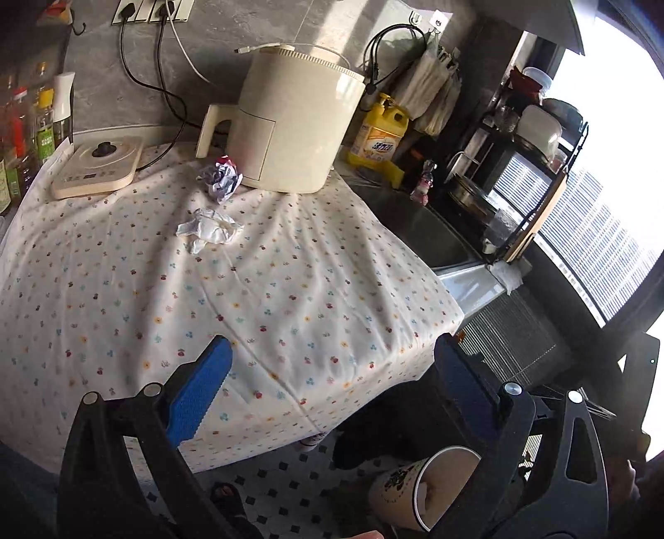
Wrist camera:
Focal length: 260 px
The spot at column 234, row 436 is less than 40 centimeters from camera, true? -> Yes.
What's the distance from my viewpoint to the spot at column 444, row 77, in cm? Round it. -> 57
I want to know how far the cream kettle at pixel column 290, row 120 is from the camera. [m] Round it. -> 0.35
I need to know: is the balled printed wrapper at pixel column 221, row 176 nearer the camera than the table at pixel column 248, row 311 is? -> No.
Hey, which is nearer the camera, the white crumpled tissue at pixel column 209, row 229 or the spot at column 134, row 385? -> spot at column 134, row 385
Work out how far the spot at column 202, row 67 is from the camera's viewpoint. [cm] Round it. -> 38
